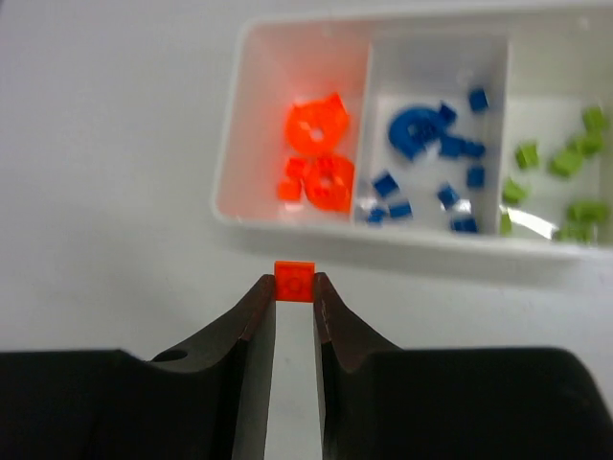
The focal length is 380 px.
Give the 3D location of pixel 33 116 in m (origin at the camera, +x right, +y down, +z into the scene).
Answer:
(-0.316, -0.133, 0.429)

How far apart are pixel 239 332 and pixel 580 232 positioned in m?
0.266

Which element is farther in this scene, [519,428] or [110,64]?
[110,64]

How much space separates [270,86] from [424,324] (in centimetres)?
21.7

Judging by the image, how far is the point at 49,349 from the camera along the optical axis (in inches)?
14.83

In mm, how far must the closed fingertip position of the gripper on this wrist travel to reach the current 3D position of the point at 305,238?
172

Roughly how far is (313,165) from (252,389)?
25.3cm

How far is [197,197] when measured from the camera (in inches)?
13.97

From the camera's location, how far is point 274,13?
0.361 meters

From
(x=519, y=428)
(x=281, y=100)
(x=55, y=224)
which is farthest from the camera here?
(x=55, y=224)

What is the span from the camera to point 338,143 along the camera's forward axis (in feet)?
1.019

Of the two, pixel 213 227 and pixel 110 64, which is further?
pixel 110 64

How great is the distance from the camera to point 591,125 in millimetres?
264

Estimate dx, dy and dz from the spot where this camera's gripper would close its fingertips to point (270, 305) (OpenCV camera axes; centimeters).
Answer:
(-0.6, 0.3, -3.4)

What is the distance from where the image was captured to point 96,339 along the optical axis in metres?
0.363

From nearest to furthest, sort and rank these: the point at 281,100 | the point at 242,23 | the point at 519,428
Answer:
the point at 519,428 < the point at 281,100 < the point at 242,23

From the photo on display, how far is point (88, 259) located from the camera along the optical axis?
0.379m

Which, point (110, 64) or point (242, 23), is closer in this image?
point (242, 23)

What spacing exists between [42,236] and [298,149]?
298mm

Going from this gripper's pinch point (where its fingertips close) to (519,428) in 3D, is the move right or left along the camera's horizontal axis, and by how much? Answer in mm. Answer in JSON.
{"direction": "right", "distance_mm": 22}

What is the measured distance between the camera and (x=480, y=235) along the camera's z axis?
268 mm

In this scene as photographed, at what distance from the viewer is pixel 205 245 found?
1.133 ft

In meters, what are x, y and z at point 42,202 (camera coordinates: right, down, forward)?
(-0.289, -0.033, 0.407)

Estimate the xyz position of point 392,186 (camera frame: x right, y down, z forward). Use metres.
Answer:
(0.065, -0.036, 0.292)

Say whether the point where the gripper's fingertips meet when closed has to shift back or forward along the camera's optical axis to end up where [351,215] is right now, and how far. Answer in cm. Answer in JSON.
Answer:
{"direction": "forward", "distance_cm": 9.1}

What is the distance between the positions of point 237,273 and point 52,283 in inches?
8.28

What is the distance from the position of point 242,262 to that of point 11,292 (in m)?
0.271
